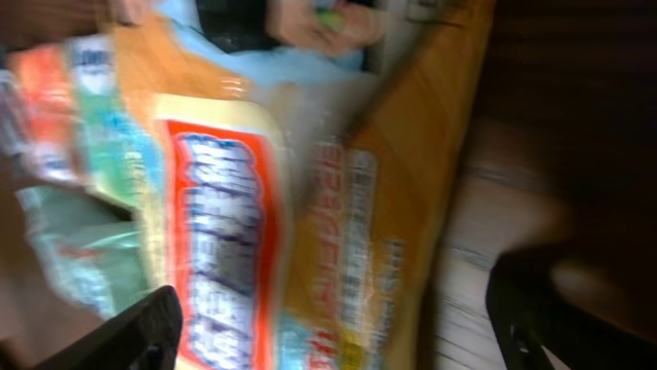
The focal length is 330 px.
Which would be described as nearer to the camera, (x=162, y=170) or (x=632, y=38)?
(x=632, y=38)

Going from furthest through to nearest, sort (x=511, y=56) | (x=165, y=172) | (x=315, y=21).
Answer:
1. (x=165, y=172)
2. (x=511, y=56)
3. (x=315, y=21)

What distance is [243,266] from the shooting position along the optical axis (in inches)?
3.75

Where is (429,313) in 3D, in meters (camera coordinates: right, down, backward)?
(0.034, 0.043, -0.109)

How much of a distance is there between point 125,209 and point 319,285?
0.171 m

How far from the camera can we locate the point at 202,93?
82mm

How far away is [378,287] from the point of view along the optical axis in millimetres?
76

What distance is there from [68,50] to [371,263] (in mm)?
172

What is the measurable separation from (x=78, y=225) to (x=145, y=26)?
0.518 feet

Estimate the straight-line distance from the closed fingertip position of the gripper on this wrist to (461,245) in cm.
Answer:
4.4

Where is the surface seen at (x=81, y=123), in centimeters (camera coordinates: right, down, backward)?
(-11.3, -2.8, -15.4)

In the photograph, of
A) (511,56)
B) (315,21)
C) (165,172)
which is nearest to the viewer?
(315,21)

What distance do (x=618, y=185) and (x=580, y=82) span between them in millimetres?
25

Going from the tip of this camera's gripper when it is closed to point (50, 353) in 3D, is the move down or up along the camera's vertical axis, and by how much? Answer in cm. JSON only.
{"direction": "down", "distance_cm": 16.2}

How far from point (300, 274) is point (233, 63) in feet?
0.174

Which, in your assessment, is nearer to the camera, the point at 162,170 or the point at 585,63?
the point at 585,63

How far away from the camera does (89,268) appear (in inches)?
6.43

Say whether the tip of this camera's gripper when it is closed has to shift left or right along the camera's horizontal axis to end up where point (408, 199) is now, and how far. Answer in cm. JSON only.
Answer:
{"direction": "right", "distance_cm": 1.9}

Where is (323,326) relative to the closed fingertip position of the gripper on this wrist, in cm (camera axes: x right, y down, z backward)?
(0.0, 0.1, 1.1)

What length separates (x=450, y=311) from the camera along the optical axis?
10.4cm

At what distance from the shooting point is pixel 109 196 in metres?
0.158

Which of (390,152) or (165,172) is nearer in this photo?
(390,152)

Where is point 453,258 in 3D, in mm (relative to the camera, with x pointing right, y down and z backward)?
(39, 23, -100)

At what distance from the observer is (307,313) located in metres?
0.086

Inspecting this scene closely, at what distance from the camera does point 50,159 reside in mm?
180

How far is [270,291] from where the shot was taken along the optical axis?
0.092 m

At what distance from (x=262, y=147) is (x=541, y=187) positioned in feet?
0.232
